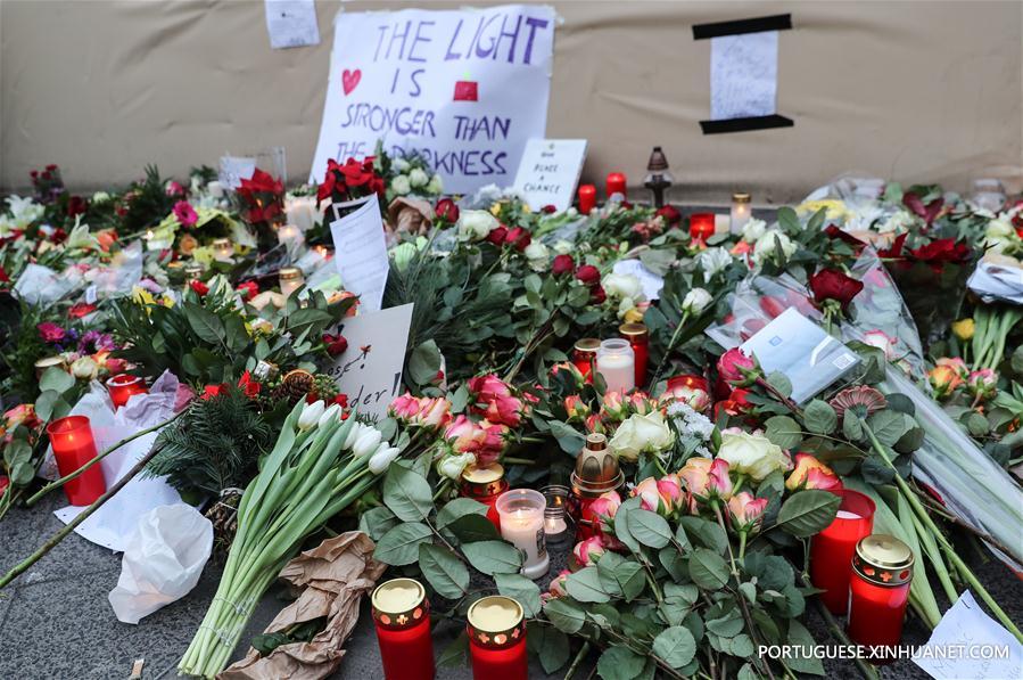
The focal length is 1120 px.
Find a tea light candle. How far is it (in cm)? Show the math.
Position in the image: (526, 527)
Edge pixels: (514, 489), (538, 576)
Apparent size = sqrt((538 - 514)^2 + (576 - 489)^2) = 90 px
Real size: about 10.7 cm
Depth = focal length * real size / apparent size = 1120 * 10.7 / 90 = 133.2 cm
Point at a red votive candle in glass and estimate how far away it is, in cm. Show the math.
Position in the image: (840, 549)
Edge pixels: (824, 604), (857, 491)
Apparent size = sqrt((857 - 824)^2 + (604 - 491)^2) = 118 px
Real size: about 13.1 cm
Depth = focal length * real size / apparent size = 1120 * 13.1 / 118 = 124.3 cm
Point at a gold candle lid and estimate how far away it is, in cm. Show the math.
Position in the image: (883, 560)
Edge pixels: (856, 551), (912, 570)
Apparent size = sqrt((912 - 856)^2 + (570 - 551)^2) = 59 px
Real size: about 6.2 cm
Depth = focal length * real size / apparent size = 1120 * 6.2 / 59 = 117.7 cm
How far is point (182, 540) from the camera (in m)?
1.331
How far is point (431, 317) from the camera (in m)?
1.684
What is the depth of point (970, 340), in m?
1.686
